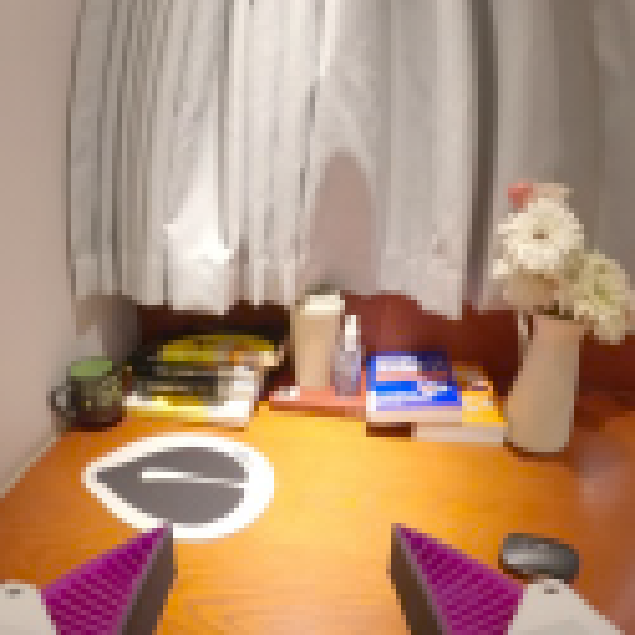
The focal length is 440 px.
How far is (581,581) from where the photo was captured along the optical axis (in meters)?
0.370

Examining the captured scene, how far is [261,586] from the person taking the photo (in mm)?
390

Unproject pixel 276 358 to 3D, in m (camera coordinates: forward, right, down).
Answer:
(0.714, -0.065, 0.065)

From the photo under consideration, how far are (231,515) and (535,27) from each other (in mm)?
832

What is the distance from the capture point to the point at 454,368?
2.604 ft

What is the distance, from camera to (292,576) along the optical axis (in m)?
0.405

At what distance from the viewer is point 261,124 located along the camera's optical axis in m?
0.566

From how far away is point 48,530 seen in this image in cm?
42.3

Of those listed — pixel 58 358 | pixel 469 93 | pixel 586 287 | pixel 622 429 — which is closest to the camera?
pixel 586 287

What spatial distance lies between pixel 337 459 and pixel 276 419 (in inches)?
5.54

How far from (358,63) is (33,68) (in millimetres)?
473

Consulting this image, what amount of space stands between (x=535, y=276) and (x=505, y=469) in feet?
0.906

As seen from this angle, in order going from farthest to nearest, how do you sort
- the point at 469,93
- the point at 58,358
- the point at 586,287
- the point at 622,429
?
the point at 622,429 → the point at 58,358 → the point at 469,93 → the point at 586,287

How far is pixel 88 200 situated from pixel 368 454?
587 mm

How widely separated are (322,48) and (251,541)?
0.641 metres

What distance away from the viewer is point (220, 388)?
0.698m

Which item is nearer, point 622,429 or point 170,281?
point 170,281

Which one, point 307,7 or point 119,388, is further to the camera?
point 119,388

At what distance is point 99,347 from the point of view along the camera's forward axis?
73.4cm

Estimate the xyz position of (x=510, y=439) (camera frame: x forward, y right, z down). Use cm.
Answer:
(63.3, 30.7, 18.3)

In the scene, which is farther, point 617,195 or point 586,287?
point 617,195

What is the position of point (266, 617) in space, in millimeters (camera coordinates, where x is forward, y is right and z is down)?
(354, -43, 285)

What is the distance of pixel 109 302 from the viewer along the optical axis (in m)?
0.763
